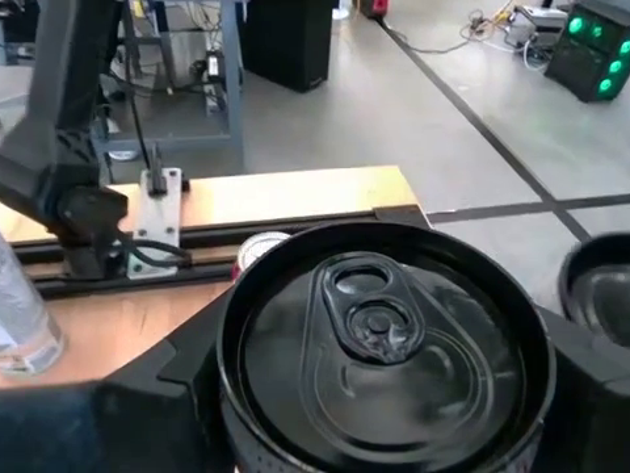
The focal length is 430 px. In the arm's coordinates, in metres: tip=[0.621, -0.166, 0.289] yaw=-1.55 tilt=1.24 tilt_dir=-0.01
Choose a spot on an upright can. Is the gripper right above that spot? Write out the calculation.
Upright can: pixel (378, 327)
Going straight down, the gripper lands at: (358, 308)
Offset right in the image ≈ 0.001 m
Offset up in the image ≈ -0.020 m
Image right, in the arm's axes = (cos(yaw), sin(yaw)) = (cos(-1.55), sin(-1.55)) = (0.021, -1.000)
Image up, in the arm's axes = (-sin(yaw), cos(yaw)) = (1.000, 0.021)
Move = offset right × image right + offset up × image up = 0.001 × (0.021, -1.000) + (-0.020) × (1.000, 0.021) = (-0.020, -0.001) m
Goal = tip + move = (0.621, -0.166) + (-0.020, -0.001) = (0.601, -0.167) m
Length of the move = √((-0.020)² + (-0.001)²) = 0.02002 m
Lined up (within 0.02 m)? 0.02002 ≥ 0.02, so no
